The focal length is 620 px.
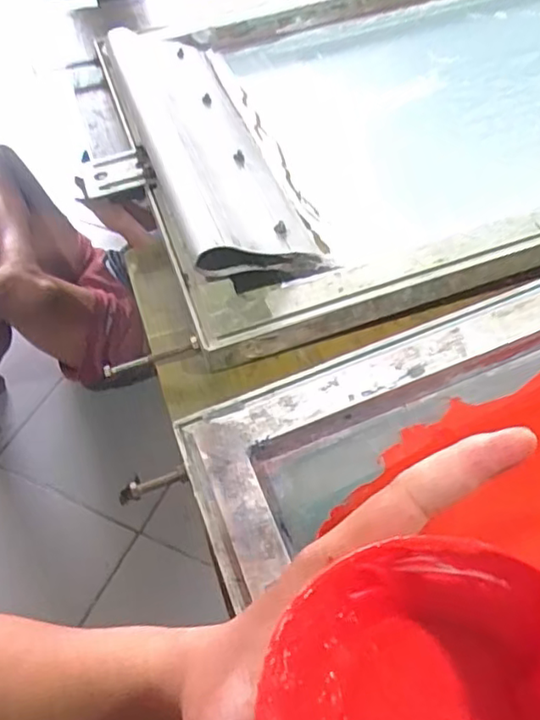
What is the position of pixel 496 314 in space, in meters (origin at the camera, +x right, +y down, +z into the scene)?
(0.144, -0.029, 0.393)

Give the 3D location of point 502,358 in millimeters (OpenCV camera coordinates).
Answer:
(146, -1, 388)

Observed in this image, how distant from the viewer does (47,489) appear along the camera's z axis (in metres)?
1.423

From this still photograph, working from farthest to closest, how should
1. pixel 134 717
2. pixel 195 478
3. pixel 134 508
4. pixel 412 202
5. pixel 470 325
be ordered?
pixel 134 508
pixel 412 202
pixel 470 325
pixel 195 478
pixel 134 717

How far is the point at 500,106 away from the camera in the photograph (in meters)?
0.585

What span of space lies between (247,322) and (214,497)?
0.129 m

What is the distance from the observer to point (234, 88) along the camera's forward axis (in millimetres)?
627

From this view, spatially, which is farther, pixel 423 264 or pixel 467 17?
pixel 467 17

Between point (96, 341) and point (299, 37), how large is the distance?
32.57 inches

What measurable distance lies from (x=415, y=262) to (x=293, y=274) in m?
0.089

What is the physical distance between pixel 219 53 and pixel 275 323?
0.393 metres

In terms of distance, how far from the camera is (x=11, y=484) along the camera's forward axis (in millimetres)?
1428

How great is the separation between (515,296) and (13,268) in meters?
0.982

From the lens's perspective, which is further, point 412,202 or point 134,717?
point 412,202

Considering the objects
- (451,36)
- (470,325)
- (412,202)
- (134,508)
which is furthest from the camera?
(134,508)

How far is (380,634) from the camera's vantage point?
0.184 meters

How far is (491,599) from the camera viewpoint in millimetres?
172

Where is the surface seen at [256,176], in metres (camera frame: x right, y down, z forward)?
(-0.011, -0.151, 0.510)

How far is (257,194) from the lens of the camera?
0.491 meters

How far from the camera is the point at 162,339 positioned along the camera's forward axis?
0.453 meters

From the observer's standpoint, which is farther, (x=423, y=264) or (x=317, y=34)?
(x=317, y=34)

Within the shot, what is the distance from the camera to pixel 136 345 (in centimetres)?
136.6

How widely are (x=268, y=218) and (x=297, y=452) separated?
18.1 cm
